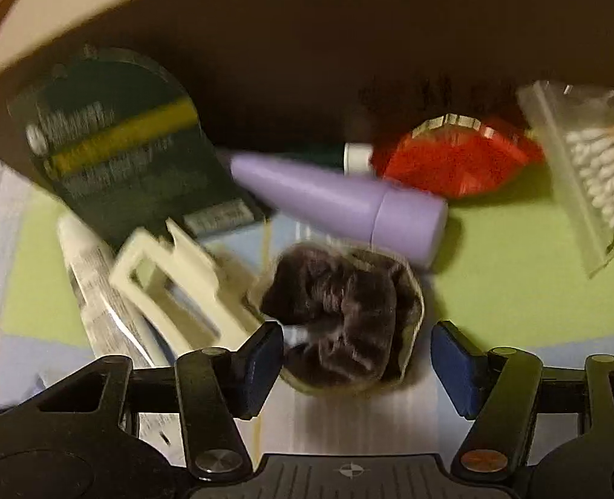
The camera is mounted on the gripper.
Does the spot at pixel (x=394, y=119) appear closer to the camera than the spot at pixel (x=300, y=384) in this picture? no
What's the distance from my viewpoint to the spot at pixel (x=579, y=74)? 144 mm from the camera.
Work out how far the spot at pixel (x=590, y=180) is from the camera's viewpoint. 145 mm.
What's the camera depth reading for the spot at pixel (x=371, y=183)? I'd say 170 mm.
